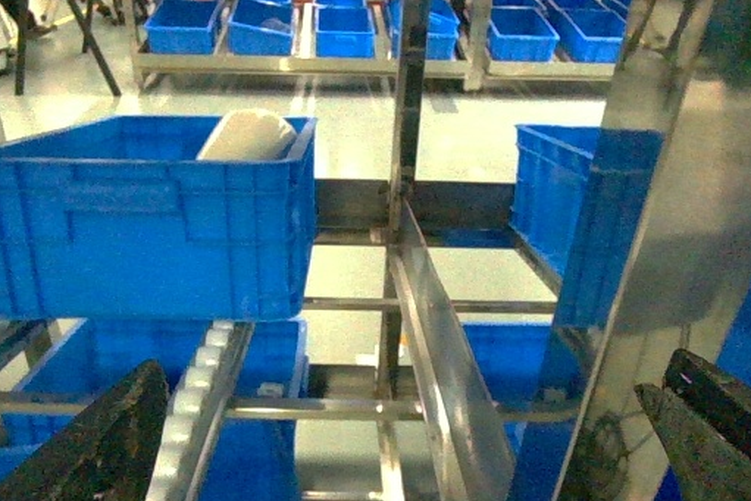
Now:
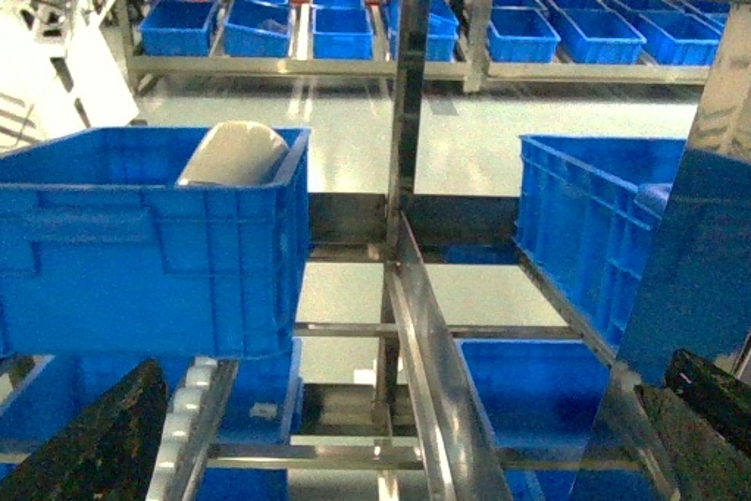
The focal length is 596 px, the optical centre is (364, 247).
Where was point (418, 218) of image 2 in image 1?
[419, 203]
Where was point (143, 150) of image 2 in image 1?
[158, 138]
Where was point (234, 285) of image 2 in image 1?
[250, 253]
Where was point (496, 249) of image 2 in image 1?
[492, 233]
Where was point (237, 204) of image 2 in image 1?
[254, 178]
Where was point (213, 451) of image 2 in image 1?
[232, 403]
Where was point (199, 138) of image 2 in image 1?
[212, 126]
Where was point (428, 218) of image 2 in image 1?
[428, 203]
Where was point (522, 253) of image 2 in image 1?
[517, 236]
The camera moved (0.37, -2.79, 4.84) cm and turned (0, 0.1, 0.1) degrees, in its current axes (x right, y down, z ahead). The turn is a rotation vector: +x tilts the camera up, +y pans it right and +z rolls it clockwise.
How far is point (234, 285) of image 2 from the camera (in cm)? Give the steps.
In image 1: (250, 253)
Lens distortion: small
Without the rotation = (250, 253) rotated by (0, -0.1, -0.1) degrees = (249, 253)
Parallax in y = 253 − 285 = -32 px
Pixels from centre = 253 − 247 = 6 px
Depth = (focal length × move down − pixels from centre × move ahead) ÷ parallax = (596 × (-2.79) − 6 × 4.84) ÷ (-32) = (-1662.84 − 29.04) ÷ (-32) = -1691.88 ÷ (-32) = 52.9 cm
